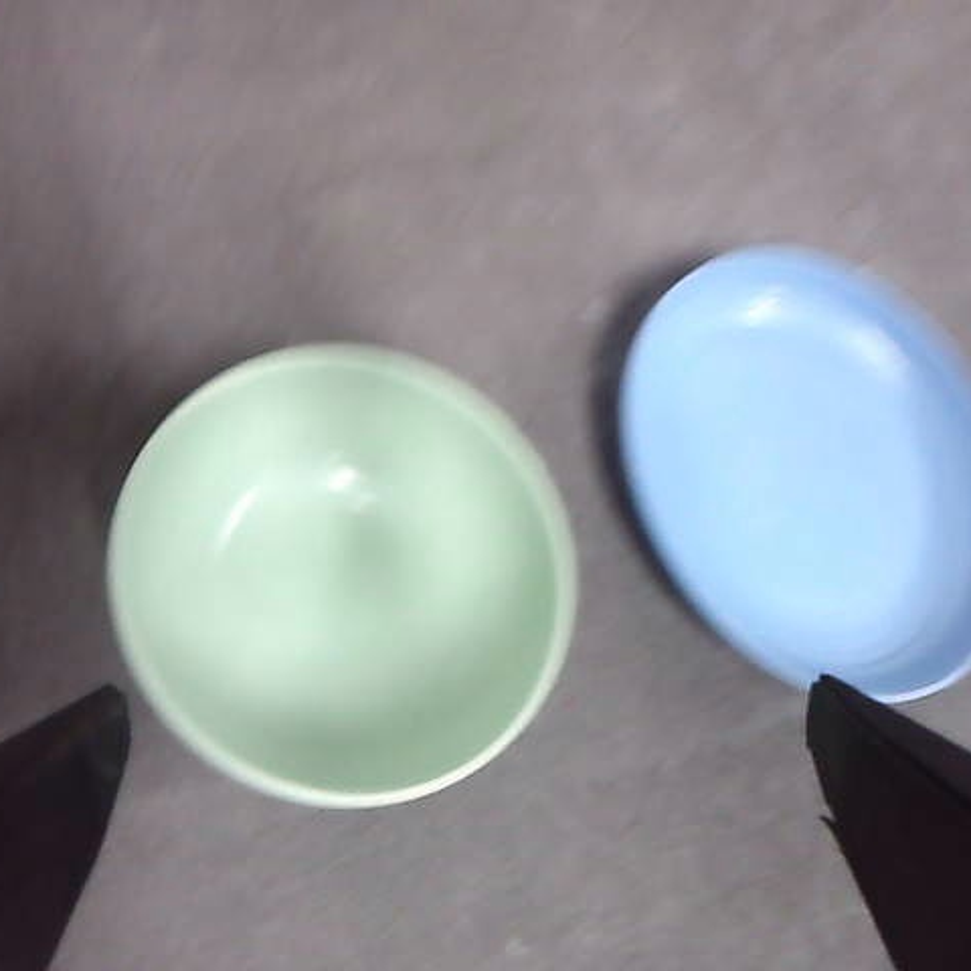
How much left-right adjustment before the fingers are lined up with the bowl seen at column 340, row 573? (Unit: cm) Roughly is fine. -> 5 cm left.
Is the plate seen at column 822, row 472 inside 16 cm of the manipulator's finger tips? -> No.
How far away from the viewer does the bowl sit? (Unit: cm) Roughly is fine. -> Around 33 cm.
